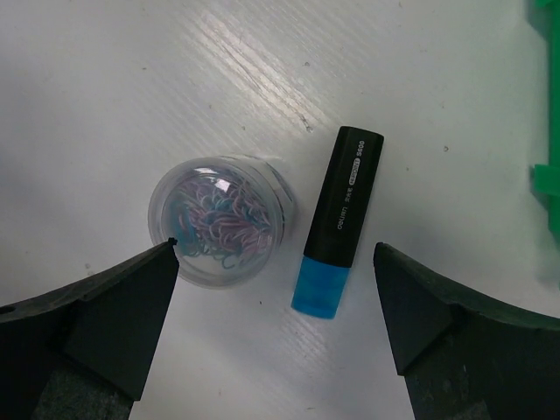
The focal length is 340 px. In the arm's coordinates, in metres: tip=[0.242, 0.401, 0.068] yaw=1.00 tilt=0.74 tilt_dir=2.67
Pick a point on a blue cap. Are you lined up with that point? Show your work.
Blue cap: at (321, 282)
Going straight down, the gripper lands at: (274, 251)
Gap right in the picture ≈ 0.020 m
Gap up in the picture ≈ -0.026 m
Picture right, in the arm's axes = (cos(yaw), sin(yaw)) = (cos(1.00), sin(1.00)) = (0.540, 0.841)
Picture up, in the arm's axes = (-sin(yaw), cos(yaw)) = (-0.841, 0.540)
Move = gap right * picture right + gap up * picture up = 0.020 * (0.540, 0.841) + (-0.026) * (-0.841, 0.540) = (0.033, 0.003) m
Target = tip + move = (0.242, 0.401) + (0.033, 0.003) = (0.275, 0.404) m
Length of the move = sqrt(0.033^2 + 0.003^2) = 0.033 m
Lined up (within 0.02 m)? 0.033 >= 0.02, so no
